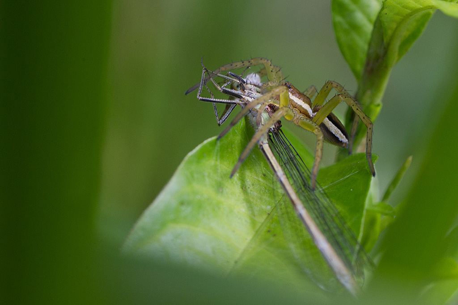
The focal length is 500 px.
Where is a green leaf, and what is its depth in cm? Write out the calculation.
Position in the image: (239, 213)
Opposite edges: (136, 224), (363, 202)
Apparent size = √((363 − 136)² + (224 − 202)²) = 228 px
True size ≈ 2.7 cm
Distance = focal length × true size ÷ apparent size = 500 × 2.7 ÷ 228 = 5.9 cm
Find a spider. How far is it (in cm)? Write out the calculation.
Position in the image: (286, 108)
Opposite edges: (201, 79), (371, 138)
Apparent size = √((371 − 201)² + (138 − 79)²) = 180 px
True size ≈ 2.8 cm
Distance = focal length × true size ÷ apparent size = 500 × 2.8 ÷ 180 = 7.8 cm
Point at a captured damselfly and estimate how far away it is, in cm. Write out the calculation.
Position in the image: (290, 171)
Opposite edges: (226, 65), (358, 288)
Apparent size = √((358 − 226)² + (288 − 65)²) = 259 px
True size ≈ 3.5 cm
Distance = focal length × true size ÷ apparent size = 500 × 3.5 ÷ 259 = 6.8 cm
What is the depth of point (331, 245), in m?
0.063
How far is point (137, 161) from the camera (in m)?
0.099
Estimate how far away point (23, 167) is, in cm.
3.5
